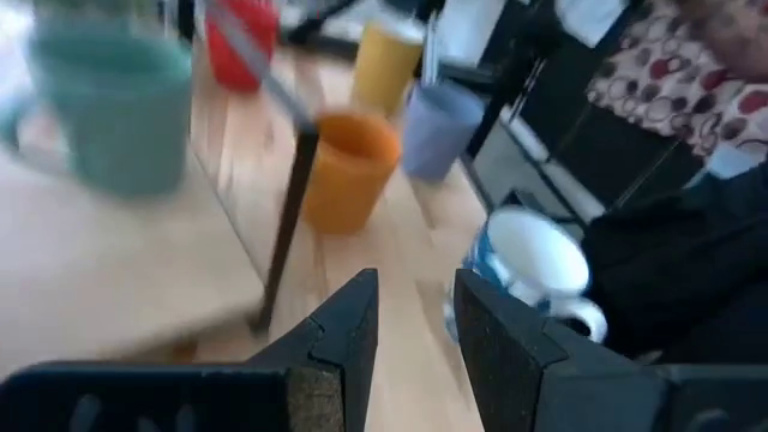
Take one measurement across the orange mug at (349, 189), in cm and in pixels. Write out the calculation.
Physical size ≈ 11.9 cm
Endpoints: (342, 234), (362, 113)
Size in the image = √((362 − 342)² + (234 − 113)²) = 123 px
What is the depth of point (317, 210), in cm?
36.4
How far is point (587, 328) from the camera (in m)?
0.263
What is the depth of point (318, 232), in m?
0.382
